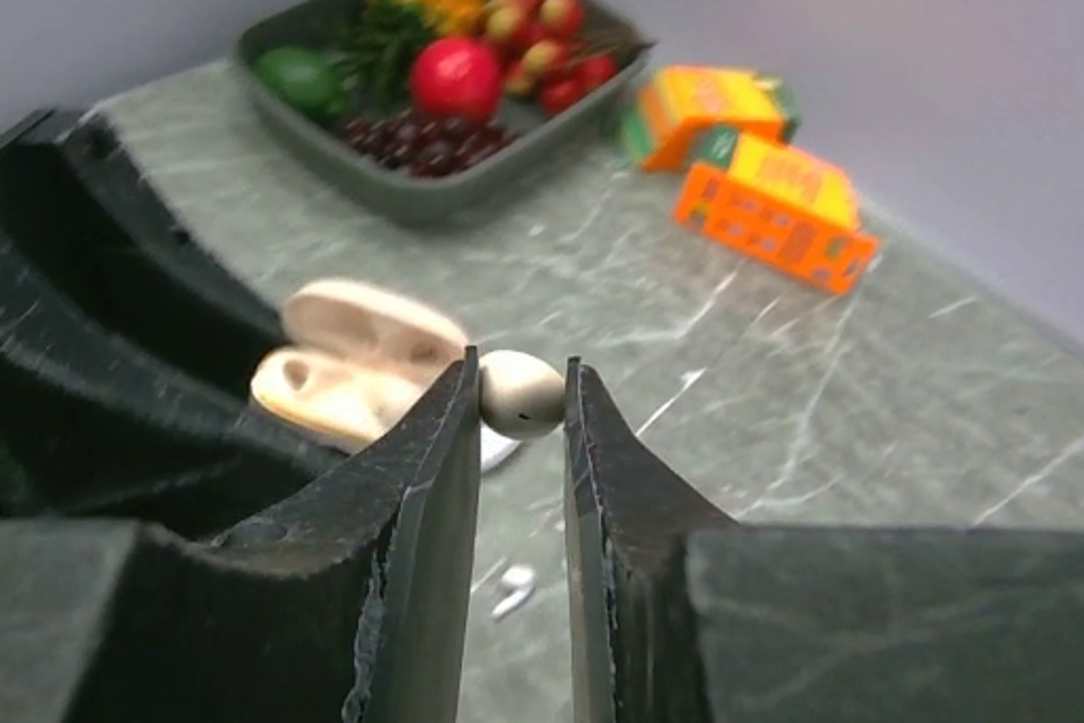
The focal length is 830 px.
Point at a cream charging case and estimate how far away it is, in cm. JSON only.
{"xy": [370, 348], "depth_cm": 22.7}
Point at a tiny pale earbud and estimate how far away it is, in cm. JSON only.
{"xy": [519, 384], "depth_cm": 14.5}
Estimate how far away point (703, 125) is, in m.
0.734
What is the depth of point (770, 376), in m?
0.638
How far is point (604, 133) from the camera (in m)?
0.793
